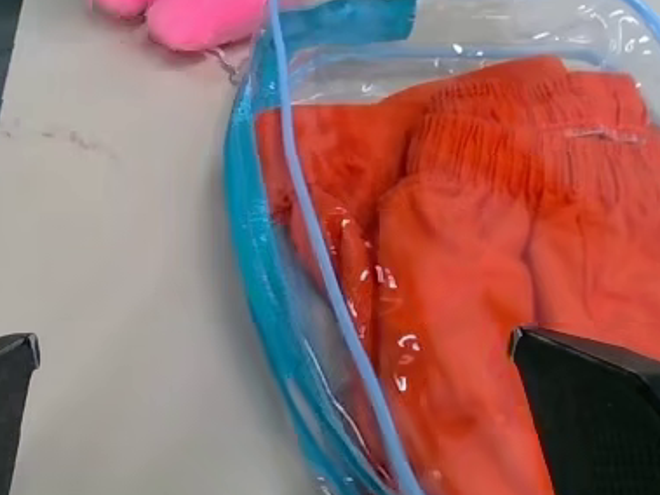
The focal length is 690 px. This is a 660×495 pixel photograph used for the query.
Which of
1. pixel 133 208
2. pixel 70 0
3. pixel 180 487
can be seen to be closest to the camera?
pixel 180 487

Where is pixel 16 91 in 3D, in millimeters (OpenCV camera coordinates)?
(-133, -67, 282)

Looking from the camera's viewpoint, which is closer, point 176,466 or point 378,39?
point 176,466

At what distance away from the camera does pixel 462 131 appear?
0.840ft

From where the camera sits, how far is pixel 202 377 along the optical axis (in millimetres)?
203

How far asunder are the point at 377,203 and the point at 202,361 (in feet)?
0.265

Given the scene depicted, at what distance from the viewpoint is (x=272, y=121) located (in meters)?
0.237

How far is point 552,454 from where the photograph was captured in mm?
93

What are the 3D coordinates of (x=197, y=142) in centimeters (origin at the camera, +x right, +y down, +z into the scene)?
(-5.3, -4.2, 27.4)

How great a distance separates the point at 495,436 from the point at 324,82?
17.7 centimetres

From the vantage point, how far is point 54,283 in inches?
8.67

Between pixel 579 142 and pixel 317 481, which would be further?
pixel 579 142

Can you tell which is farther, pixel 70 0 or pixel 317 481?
pixel 70 0

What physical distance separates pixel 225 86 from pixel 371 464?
183mm

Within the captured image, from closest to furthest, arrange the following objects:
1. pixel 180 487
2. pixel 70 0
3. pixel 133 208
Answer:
pixel 180 487, pixel 133 208, pixel 70 0

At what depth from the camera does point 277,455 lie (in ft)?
0.625

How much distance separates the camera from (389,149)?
0.848 ft

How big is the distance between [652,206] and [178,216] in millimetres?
166

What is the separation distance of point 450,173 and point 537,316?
0.060 m

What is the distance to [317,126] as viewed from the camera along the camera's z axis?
0.838ft

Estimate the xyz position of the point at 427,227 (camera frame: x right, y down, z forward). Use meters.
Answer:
(0.030, -0.006, 0.222)

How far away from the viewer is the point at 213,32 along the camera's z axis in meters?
0.300

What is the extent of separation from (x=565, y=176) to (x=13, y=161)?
8.01 inches
